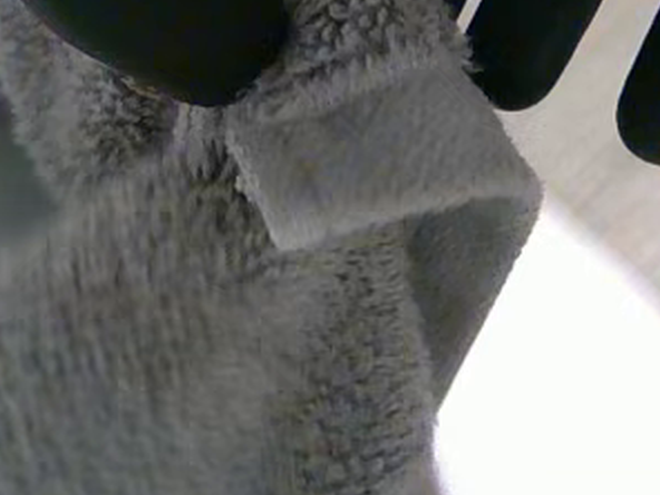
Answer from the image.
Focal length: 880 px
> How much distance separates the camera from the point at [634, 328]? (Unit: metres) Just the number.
0.491
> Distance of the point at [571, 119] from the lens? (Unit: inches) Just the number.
20.1
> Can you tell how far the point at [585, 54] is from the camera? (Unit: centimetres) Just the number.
50.0
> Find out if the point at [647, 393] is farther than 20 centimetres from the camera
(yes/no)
Yes.
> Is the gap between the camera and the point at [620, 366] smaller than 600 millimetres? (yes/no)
Yes.
